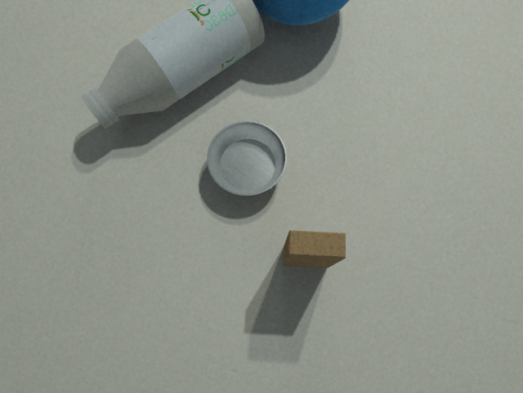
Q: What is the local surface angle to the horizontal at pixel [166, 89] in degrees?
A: 68 degrees
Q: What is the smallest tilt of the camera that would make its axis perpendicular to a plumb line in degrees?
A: 74 degrees
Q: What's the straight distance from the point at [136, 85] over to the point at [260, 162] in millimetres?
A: 111 mm
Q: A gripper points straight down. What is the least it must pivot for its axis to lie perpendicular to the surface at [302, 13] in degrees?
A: 82 degrees
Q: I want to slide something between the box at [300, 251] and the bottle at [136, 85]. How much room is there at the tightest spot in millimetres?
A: 144 mm
